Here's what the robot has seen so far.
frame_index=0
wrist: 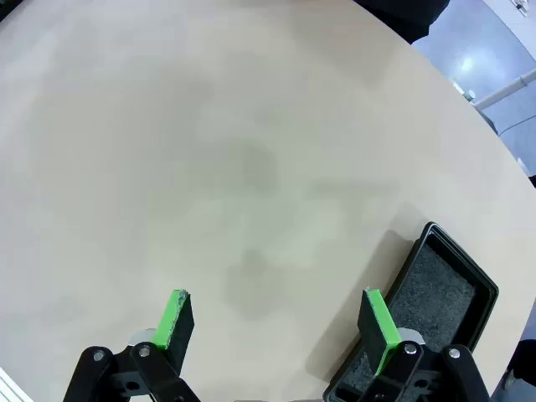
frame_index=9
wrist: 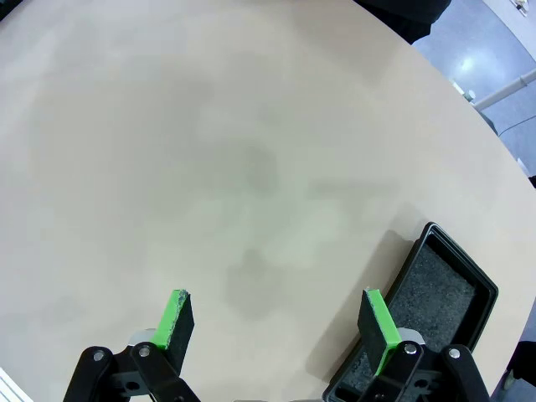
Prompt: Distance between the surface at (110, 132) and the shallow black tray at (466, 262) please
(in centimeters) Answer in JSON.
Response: {"value_cm": 37.1}

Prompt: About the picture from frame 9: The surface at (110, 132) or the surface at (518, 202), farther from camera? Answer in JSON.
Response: {"value": "surface at (518, 202)"}

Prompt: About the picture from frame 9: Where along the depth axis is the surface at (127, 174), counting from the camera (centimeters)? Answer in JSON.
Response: {"value_cm": 24.2}

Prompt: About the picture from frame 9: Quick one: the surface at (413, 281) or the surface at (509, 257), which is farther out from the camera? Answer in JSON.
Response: {"value": "surface at (509, 257)"}

